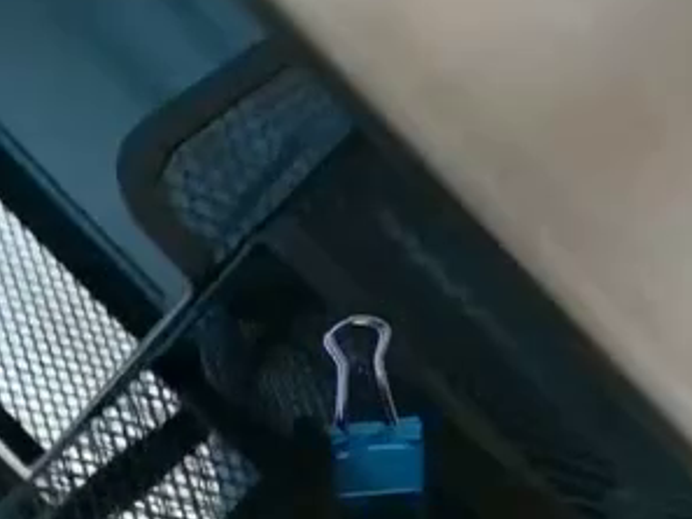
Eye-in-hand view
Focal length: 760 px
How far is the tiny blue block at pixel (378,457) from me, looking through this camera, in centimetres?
About 9.7 centimeters from the camera.
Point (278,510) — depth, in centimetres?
7.4 centimeters.
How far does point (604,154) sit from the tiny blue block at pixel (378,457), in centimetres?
I get 5.7 centimeters.
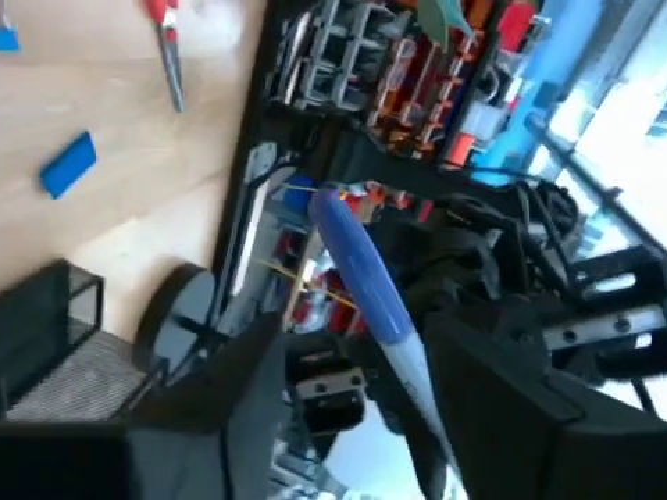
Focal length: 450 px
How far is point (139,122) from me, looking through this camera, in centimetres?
About 35.8 centimeters from the camera.
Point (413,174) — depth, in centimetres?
56.8 centimeters.
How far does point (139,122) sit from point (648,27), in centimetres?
I get 475.8 centimeters.
